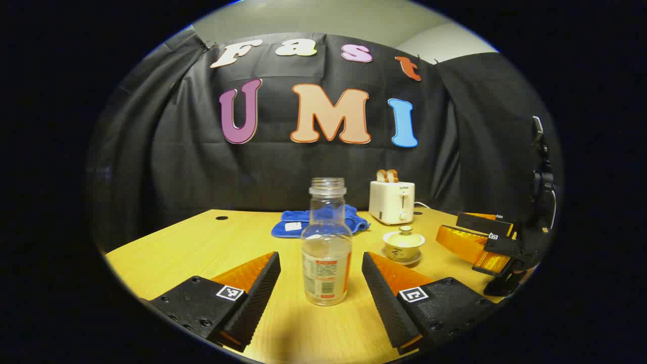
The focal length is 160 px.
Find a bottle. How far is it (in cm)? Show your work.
Position in the image: (326, 234)
Opposite edges: (302, 241), (351, 241)
Apparent span = 351 - 302 = 49 px
True span ≈ 4.9 cm
Distance = focal length · true span / apparent span = 160 · 4.9 / 49 = 16.0 cm
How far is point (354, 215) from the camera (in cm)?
48.2
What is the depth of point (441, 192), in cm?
67.0
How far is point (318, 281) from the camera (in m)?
0.150
